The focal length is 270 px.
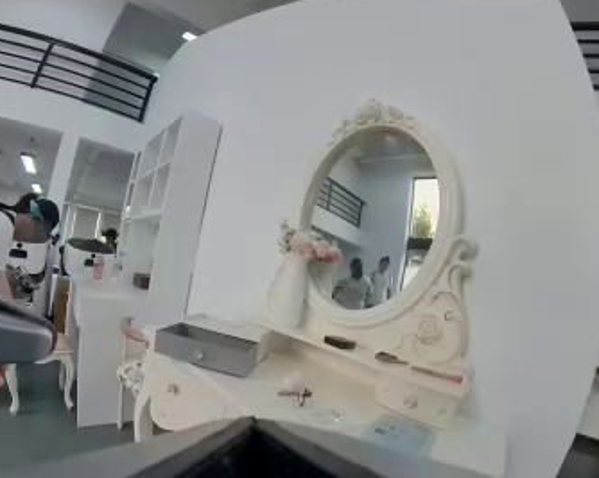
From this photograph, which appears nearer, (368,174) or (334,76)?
(368,174)

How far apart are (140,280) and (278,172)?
1282mm

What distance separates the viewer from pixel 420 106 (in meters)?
0.777

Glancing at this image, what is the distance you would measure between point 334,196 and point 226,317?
713mm

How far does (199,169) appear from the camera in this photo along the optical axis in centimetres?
152.1

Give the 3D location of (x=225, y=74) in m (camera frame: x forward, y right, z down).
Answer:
(1.826, -0.500, -1.212)

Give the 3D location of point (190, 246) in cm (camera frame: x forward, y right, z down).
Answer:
(147.8, -61.8, 2.9)

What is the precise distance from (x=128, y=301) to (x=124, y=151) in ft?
8.891

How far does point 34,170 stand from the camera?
298.8 centimetres

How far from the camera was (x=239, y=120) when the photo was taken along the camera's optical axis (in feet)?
4.895

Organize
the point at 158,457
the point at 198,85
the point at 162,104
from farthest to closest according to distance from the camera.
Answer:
the point at 162,104
the point at 198,85
the point at 158,457

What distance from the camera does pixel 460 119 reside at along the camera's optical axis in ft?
2.276

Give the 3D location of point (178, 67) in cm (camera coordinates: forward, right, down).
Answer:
(286.8, -135.7, -211.1)

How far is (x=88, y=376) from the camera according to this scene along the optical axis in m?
0.995

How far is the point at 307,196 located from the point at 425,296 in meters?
0.525

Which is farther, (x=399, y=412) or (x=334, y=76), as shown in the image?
(x=334, y=76)

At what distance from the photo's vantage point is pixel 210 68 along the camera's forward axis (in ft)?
6.814

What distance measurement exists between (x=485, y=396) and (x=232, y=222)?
118.8 cm

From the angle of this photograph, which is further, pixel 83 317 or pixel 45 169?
pixel 45 169

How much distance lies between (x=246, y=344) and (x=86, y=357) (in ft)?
3.343

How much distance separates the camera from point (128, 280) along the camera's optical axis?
176.2cm

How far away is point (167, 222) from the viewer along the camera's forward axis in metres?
1.377

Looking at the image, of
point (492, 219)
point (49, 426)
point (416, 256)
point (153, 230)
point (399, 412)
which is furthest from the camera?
point (153, 230)
